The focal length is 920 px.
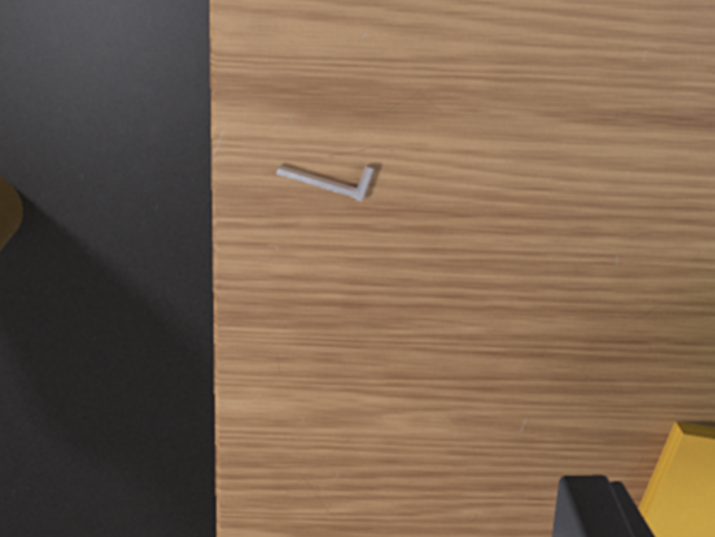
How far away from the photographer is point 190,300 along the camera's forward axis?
43.89 inches

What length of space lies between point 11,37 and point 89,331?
360 mm

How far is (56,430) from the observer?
3.895 ft

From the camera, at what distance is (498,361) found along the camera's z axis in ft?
1.28

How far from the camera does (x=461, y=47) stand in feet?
1.10

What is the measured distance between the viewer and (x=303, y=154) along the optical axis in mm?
348

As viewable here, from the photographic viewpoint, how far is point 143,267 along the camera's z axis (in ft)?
3.59

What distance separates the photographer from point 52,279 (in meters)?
1.10

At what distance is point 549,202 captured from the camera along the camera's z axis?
1.181 ft

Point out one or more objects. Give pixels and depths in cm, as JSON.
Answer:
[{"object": "hex key", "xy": [331, 184], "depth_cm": 35.0}]

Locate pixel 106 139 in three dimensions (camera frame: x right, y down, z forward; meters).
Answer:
(-0.282, -0.145, 1.028)

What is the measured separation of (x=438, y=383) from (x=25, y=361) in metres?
0.88

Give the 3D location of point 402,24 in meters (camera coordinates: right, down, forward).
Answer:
(0.016, -0.087, 0.330)
